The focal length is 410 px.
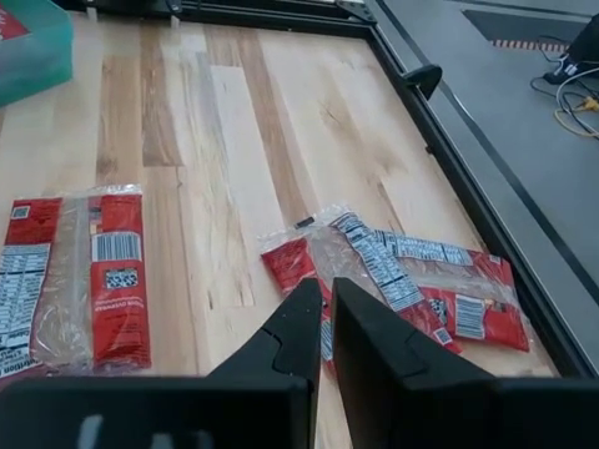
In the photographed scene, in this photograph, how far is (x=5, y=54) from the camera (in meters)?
0.374

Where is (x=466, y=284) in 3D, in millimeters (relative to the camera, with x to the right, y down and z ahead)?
(159, 58, 390)

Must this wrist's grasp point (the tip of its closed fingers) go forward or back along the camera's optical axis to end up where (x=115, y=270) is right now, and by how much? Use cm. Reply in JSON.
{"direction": "forward", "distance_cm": 20.4}

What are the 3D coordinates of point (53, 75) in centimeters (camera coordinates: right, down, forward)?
(-26.7, -16.2, 42.9)

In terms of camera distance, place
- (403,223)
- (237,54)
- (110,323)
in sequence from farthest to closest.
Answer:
(237,54)
(403,223)
(110,323)

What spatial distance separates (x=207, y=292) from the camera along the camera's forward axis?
34.1 centimetres

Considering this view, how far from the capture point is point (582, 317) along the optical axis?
5.333ft

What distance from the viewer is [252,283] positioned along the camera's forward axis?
35.7cm

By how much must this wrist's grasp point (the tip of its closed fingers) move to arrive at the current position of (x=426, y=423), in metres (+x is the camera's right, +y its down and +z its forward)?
(0.008, 0.005, -0.060)

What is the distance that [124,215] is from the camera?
1.141ft

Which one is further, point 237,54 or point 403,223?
point 237,54

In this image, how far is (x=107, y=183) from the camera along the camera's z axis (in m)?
0.383

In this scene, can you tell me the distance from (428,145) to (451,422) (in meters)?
0.539

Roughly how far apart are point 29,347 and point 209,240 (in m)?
0.162

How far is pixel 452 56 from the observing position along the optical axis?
108.42 inches

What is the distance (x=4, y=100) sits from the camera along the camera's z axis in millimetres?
402

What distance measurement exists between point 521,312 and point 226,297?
0.937 ft

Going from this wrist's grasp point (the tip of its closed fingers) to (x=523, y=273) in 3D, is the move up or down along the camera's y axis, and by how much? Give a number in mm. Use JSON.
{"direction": "down", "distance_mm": 31}

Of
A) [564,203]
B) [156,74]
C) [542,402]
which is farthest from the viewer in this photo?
[564,203]

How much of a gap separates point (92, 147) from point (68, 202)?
0.283ft

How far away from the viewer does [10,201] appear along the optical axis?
345mm

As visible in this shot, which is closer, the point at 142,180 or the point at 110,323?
the point at 110,323

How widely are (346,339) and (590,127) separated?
3125 millimetres

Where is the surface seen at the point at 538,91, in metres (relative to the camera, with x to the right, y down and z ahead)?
(1.588, -0.885, 2.724)

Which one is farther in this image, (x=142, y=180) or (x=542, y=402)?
(x=142, y=180)

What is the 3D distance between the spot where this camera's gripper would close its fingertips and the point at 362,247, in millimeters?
278

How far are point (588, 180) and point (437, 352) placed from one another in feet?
8.728
